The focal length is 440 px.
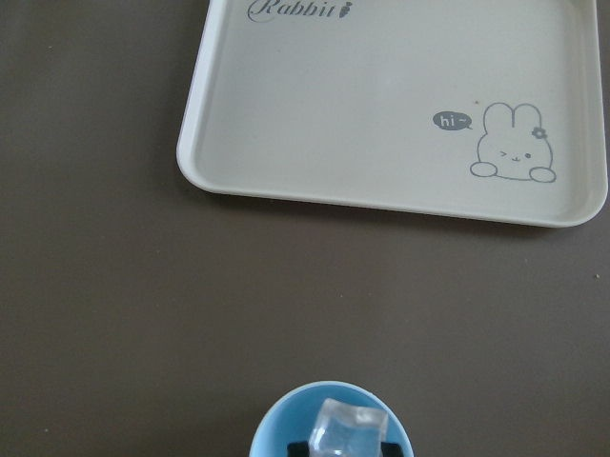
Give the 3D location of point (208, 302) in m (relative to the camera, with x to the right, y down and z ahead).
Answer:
(-0.069, 0.053, 0.310)

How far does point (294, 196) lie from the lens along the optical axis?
31.6 centimetres

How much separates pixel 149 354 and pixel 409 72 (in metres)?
0.286

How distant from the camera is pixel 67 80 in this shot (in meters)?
0.370

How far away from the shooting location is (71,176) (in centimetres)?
34.5

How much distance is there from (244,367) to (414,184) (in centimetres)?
17.6

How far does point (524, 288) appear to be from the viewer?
0.976ft

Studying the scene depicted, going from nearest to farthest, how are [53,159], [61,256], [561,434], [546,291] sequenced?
1. [561,434]
2. [546,291]
3. [61,256]
4. [53,159]

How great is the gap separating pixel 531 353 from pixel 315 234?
16.2cm

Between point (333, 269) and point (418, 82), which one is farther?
point (418, 82)

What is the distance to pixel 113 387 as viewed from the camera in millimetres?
298

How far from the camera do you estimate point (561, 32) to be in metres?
0.348

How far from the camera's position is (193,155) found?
33.8 centimetres

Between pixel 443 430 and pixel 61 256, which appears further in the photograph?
pixel 61 256

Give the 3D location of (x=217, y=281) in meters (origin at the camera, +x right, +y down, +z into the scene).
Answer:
(-0.063, 0.039, 0.313)

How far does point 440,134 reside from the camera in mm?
331

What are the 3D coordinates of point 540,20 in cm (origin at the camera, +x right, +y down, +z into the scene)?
(18.8, -16.6, 35.2)

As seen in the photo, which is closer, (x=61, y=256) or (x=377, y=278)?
(x=377, y=278)

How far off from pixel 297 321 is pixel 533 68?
265mm

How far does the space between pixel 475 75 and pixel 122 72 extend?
0.939ft

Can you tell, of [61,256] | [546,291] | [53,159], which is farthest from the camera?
[53,159]

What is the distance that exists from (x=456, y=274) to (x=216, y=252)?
0.555 feet

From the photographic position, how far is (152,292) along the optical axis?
314mm
